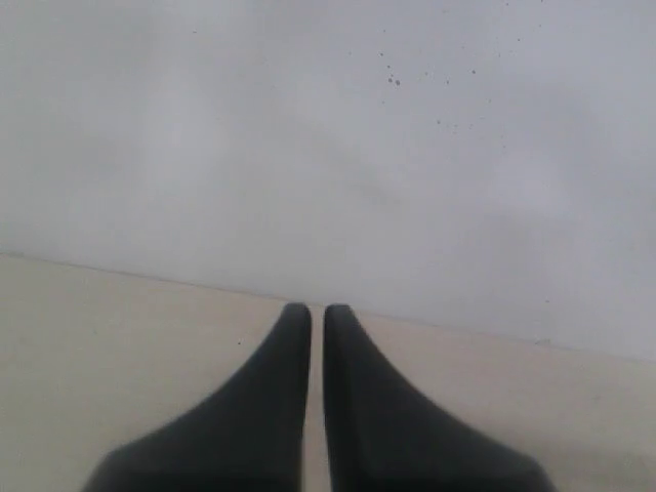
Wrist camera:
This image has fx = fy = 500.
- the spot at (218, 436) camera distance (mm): 62
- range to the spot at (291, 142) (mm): 594
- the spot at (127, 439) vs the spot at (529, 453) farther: spot at (529, 453)
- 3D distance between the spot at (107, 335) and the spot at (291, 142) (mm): 297
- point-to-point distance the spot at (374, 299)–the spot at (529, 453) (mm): 254
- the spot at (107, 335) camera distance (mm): 556
